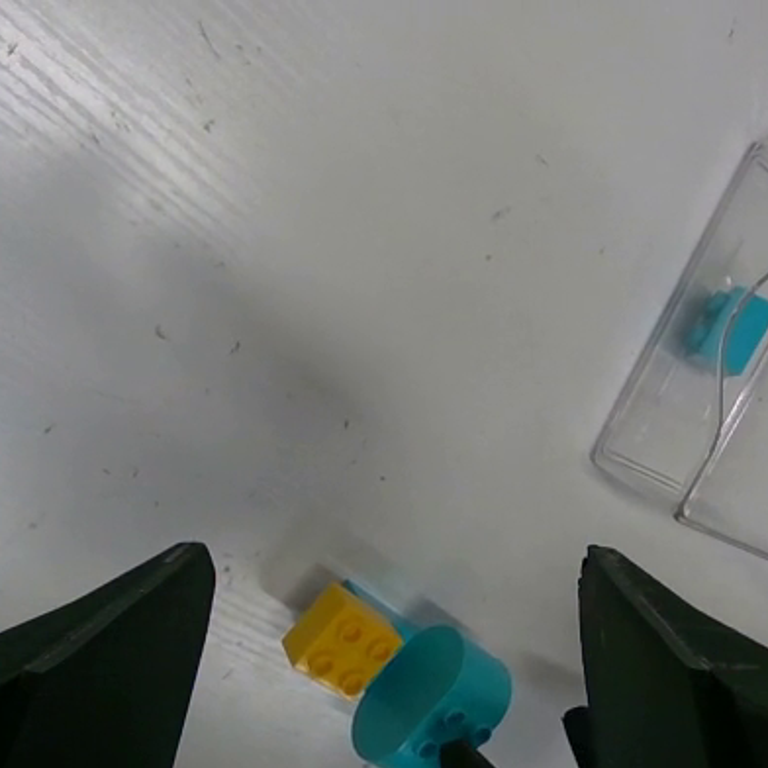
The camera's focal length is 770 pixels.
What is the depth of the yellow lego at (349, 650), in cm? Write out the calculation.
Actual size: about 3.5 cm
Edges: (305, 614), (376, 673)
Size in pixels = sqrt((376 - 305)^2 + (673 - 614)^2) = 92 px
Depth = focal length * actual size / size in pixels = 770 * 3.5 / 92 = 29.3 cm
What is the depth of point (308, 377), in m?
0.285
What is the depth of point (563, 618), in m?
0.375
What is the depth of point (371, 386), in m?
0.296
